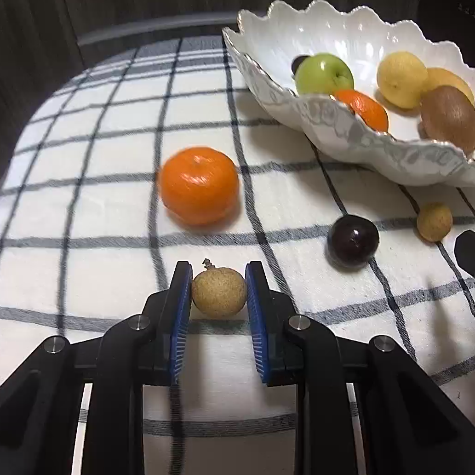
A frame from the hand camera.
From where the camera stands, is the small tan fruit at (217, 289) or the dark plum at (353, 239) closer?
the small tan fruit

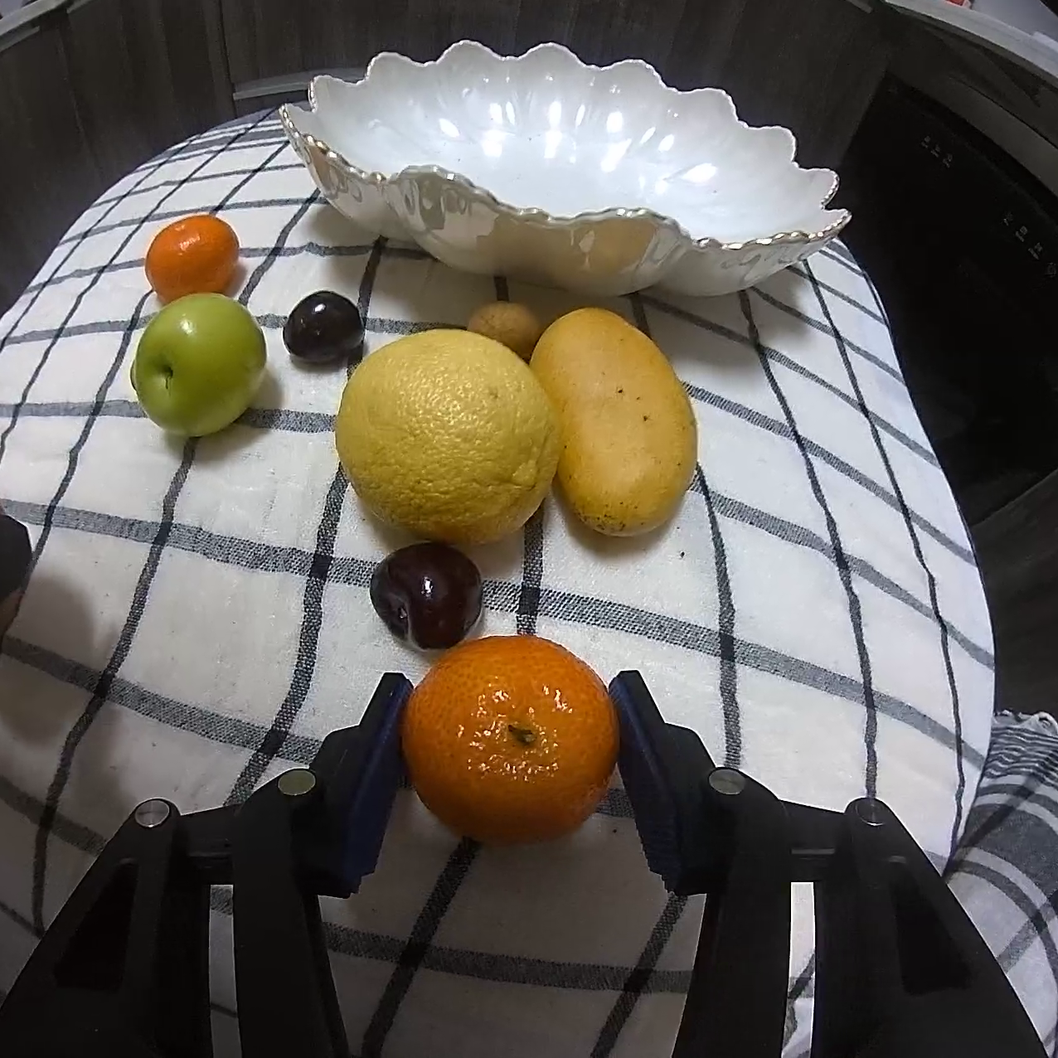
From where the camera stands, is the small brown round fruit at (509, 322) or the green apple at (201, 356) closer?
the green apple

